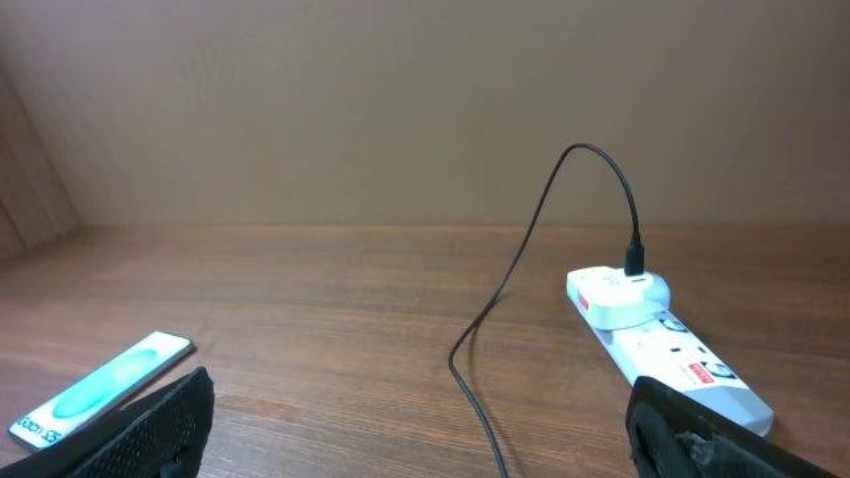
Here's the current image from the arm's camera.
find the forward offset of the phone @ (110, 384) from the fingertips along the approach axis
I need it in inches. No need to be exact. 9
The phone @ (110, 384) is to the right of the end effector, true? No
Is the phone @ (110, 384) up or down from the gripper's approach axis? down
